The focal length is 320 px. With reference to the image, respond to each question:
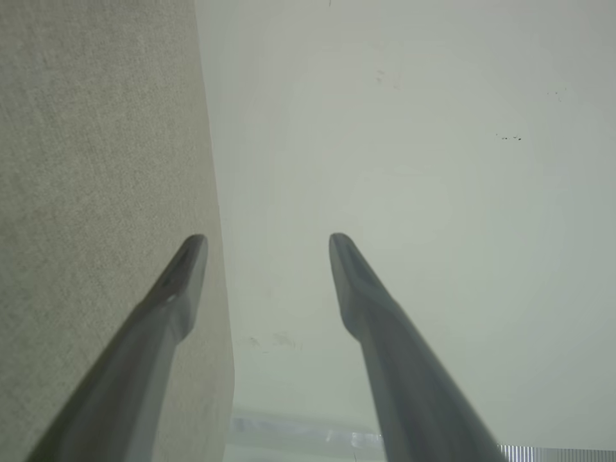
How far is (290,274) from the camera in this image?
2.569ft

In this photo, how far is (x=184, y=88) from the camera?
26.6 cm

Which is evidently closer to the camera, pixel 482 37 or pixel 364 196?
pixel 482 37

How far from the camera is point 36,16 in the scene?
0.113 metres

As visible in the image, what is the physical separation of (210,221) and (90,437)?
33.0 cm

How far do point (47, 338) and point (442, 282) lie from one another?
78.4 centimetres

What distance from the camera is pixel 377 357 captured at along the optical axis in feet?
0.232

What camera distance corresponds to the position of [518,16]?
0.472 m

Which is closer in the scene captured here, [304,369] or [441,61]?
[441,61]

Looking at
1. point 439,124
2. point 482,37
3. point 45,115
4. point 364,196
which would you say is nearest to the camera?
point 45,115

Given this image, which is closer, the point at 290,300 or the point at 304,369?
the point at 290,300

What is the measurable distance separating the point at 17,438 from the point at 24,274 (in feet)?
0.254

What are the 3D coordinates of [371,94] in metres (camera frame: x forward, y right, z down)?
(0.541, 0.109, -0.237)

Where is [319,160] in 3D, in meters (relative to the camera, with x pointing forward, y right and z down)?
(0.608, 0.022, -0.139)

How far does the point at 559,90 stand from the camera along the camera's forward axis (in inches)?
20.84

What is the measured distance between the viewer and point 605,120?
55.5 centimetres

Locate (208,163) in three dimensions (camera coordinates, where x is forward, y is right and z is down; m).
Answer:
(0.343, -0.113, -0.077)

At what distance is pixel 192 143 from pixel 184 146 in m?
0.021

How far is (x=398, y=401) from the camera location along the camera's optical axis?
0.062 metres

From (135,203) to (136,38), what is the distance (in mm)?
107

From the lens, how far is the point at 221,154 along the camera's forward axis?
0.597 meters

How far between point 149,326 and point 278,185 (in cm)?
58.4

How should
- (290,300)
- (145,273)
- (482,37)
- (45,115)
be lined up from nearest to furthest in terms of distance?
(45,115)
(145,273)
(482,37)
(290,300)
